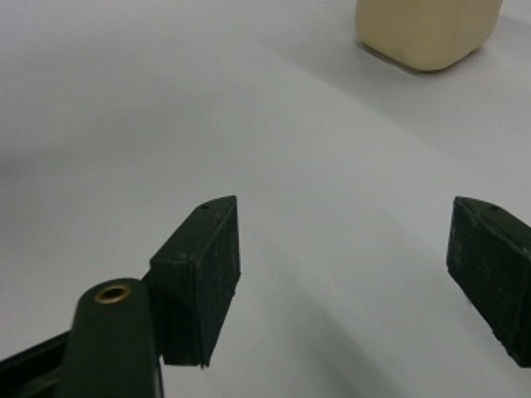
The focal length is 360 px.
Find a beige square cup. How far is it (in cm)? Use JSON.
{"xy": [423, 32], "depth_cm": 22.7}
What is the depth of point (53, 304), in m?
0.153
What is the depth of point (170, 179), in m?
0.197
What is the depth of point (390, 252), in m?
0.165
